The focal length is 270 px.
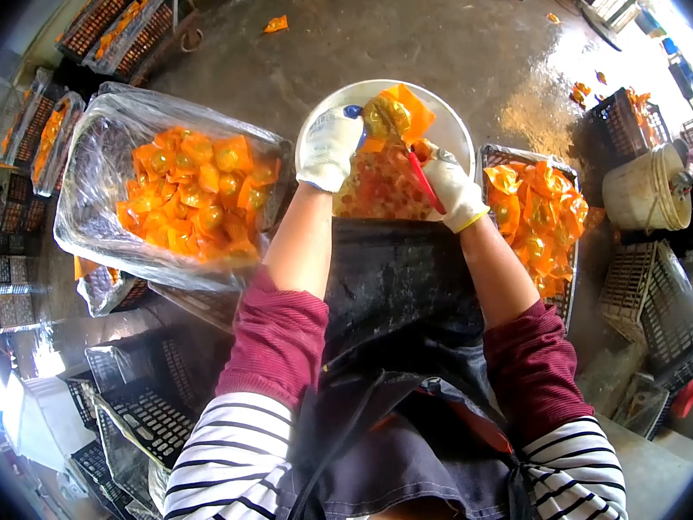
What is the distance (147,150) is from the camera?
0.45 meters

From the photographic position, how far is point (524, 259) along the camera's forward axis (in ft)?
1.59

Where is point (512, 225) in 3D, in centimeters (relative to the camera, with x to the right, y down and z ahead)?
(35.3, -7.1, 48.6)

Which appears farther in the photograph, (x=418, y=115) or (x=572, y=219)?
(x=572, y=219)

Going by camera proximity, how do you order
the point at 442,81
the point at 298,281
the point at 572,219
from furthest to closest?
the point at 442,81 > the point at 572,219 > the point at 298,281

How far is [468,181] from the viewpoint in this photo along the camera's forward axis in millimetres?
313

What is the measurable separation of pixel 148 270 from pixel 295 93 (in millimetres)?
745

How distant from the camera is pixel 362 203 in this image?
0.63 metres

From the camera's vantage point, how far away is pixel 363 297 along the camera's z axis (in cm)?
34.8

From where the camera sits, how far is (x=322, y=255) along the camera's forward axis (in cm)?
29.8

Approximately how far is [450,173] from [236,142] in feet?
1.30

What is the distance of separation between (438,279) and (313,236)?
0.569 feet

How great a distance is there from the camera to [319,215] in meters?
0.29

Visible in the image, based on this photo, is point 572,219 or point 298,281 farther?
point 572,219

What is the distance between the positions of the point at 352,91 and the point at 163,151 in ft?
1.39

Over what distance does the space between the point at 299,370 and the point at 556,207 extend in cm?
62.4

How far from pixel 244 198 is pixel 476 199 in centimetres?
40.7

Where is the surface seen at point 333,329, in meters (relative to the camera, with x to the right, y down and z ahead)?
(-0.018, 0.097, 0.365)

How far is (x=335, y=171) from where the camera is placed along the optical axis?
0.971 feet

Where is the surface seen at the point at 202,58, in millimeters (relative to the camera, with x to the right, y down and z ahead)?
(-723, -985, 892)

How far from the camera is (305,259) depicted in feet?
0.93

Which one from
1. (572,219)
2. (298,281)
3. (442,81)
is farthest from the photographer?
(442,81)
